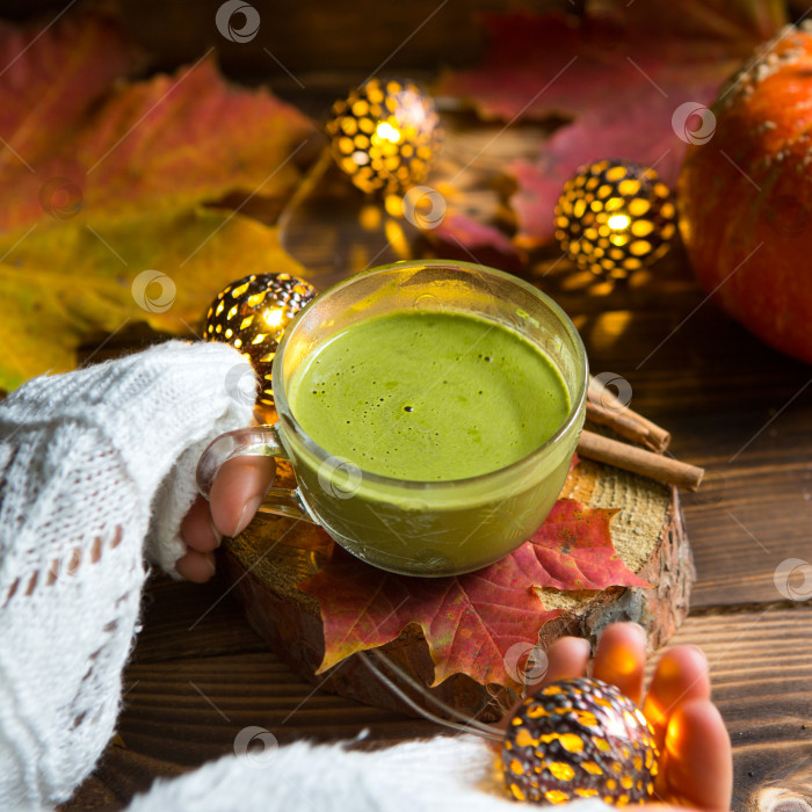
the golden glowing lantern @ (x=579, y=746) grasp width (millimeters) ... 43
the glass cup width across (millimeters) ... 101
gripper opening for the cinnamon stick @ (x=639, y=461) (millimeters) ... 8
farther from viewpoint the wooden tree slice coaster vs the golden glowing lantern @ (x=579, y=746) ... wooden tree slice coaster
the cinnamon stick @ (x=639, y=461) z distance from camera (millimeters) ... 485
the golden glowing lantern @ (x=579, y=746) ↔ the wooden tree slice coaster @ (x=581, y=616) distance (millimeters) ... 69
